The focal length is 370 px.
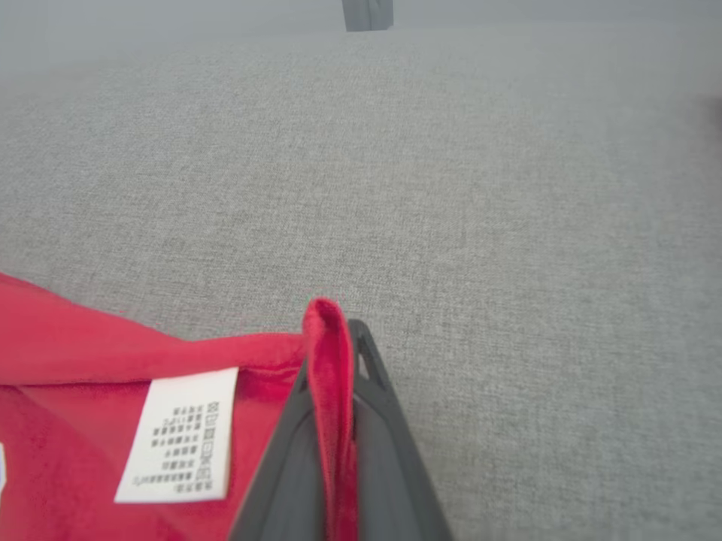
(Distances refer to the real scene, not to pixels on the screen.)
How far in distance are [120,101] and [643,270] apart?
33.3cm

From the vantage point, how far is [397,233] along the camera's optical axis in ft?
0.52

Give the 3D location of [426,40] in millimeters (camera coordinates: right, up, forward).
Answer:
(44, 160, 272)

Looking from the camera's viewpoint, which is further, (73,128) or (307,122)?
(73,128)

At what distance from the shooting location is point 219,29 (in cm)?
59.6

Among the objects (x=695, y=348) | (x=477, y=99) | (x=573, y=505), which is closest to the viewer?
(x=573, y=505)

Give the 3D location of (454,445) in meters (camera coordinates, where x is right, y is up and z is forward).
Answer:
(0.029, -0.054, 0.112)

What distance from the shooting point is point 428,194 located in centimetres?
17.1

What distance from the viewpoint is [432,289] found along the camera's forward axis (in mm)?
142

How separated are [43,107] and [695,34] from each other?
1.534 ft

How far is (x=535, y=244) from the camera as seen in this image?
15.0 centimetres

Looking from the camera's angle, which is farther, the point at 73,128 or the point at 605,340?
the point at 73,128

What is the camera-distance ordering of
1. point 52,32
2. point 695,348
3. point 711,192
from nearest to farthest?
1. point 695,348
2. point 711,192
3. point 52,32

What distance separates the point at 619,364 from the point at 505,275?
0.151 feet

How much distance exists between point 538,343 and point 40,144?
0.33 metres

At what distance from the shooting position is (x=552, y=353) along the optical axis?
12.5 centimetres

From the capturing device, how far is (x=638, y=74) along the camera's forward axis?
21.5 centimetres

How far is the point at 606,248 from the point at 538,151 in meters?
0.06

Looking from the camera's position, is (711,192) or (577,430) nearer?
(577,430)

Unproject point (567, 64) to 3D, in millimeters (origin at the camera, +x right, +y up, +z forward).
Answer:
(119, 119, 229)

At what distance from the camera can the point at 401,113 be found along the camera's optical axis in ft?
0.69

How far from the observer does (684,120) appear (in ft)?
0.61

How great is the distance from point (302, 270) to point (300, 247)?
12 millimetres
